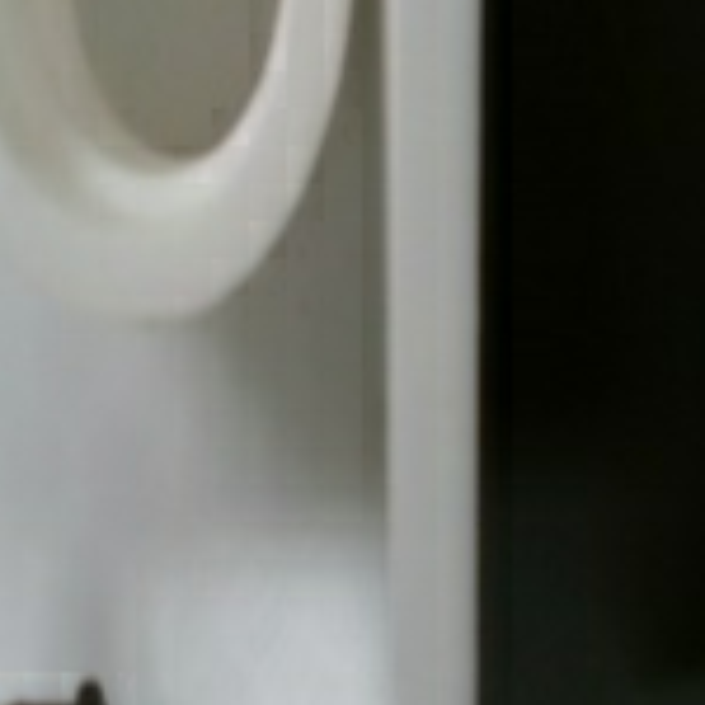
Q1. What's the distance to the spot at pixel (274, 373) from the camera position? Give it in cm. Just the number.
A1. 8.5

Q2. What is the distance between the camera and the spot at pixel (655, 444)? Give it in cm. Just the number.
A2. 9.2

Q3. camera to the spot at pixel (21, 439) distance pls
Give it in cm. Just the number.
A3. 8.6

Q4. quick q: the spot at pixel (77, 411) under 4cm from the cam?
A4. No.

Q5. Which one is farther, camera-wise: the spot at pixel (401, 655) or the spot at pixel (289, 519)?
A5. spot at pixel (289, 519)

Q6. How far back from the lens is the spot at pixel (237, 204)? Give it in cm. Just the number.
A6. 5.6

